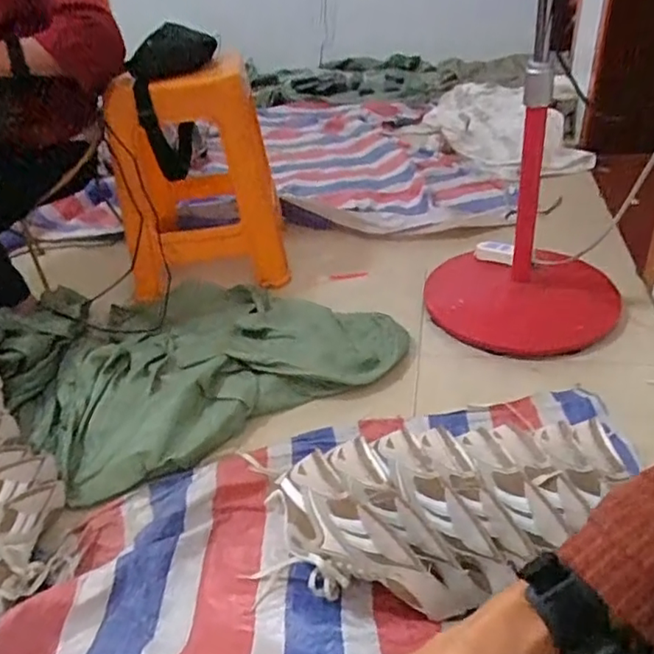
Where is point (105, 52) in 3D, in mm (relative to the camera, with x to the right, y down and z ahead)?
(-409, -507, 1090)

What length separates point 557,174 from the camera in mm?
1669

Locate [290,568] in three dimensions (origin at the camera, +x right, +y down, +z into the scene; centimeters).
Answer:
(-4.9, 32.4, 79.3)

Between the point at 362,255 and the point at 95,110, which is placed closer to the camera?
the point at 95,110

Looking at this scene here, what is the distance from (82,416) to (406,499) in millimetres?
598

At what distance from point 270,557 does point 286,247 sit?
2.444ft

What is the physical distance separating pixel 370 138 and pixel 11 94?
1.193m

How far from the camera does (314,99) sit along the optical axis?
2350 millimetres

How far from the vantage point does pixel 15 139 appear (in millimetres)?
1099

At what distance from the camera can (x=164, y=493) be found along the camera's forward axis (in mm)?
909

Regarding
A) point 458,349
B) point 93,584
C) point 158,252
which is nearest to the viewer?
point 93,584

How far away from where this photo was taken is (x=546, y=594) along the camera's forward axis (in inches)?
13.64

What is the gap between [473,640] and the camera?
13.27 inches

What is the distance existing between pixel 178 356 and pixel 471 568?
28.63 inches

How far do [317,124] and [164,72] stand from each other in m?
0.950

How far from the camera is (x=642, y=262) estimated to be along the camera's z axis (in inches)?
47.89

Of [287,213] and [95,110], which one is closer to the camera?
[95,110]

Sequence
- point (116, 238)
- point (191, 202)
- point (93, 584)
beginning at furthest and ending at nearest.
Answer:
point (116, 238)
point (191, 202)
point (93, 584)

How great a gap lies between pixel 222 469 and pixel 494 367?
514mm

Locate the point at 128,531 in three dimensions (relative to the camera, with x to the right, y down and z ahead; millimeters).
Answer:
(-290, 298, 861)

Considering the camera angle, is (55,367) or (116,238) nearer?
(55,367)

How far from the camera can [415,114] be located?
2.029m

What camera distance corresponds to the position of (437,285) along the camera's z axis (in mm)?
1243
